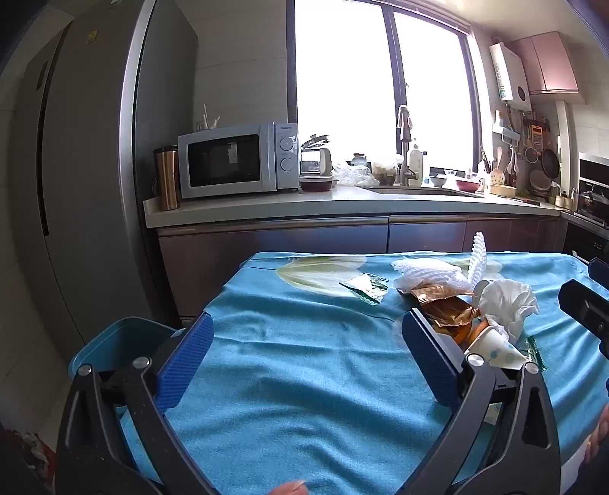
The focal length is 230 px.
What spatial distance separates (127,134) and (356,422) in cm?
79.1

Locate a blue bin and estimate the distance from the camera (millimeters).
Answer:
[126, 343], 321 millimeters

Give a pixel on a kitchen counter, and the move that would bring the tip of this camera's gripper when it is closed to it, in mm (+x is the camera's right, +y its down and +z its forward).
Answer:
(267, 208), offset (-110, -139, 508)

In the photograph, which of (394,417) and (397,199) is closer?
(394,417)

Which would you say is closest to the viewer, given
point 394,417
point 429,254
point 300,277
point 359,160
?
point 394,417

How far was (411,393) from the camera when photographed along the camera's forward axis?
0.546 ft

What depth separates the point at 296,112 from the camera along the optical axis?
115.9 centimetres

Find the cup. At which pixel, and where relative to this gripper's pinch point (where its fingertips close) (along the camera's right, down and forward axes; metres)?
(495, 348), offset (0.160, 0.053, 0.006)

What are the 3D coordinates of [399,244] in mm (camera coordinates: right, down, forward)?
(297, -5, 715)

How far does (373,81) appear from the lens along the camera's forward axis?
1142 millimetres

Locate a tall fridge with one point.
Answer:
[84, 171]

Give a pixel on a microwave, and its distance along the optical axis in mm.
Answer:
(232,162), 760 mm

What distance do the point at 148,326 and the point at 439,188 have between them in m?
1.44

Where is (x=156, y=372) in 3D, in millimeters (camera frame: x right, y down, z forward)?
(-53, 44, 60)

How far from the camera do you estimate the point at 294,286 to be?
0.36 metres

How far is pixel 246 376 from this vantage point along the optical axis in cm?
18.9

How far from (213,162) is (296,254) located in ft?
1.77

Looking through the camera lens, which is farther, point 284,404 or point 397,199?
point 397,199

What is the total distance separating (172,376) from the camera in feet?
0.22

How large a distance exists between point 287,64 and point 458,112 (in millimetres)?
1250

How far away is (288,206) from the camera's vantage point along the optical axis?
0.64m

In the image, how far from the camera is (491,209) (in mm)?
725
